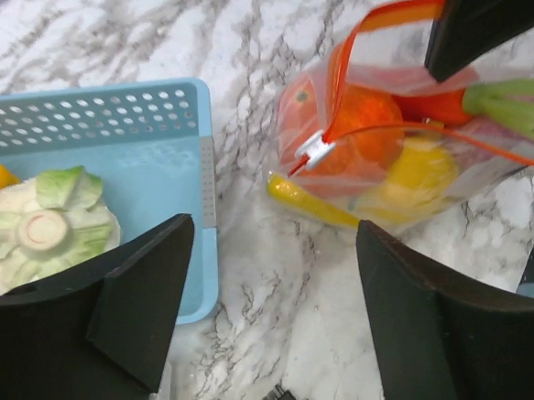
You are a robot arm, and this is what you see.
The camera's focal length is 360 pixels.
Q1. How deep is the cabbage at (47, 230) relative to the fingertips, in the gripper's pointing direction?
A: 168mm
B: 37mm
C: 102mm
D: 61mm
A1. D: 61mm

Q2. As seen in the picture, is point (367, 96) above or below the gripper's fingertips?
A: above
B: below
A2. A: above

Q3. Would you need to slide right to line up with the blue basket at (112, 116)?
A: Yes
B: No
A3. B: No

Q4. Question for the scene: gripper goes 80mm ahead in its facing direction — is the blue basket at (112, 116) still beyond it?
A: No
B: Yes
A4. B: Yes

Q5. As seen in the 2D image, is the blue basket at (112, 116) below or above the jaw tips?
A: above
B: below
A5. A: above

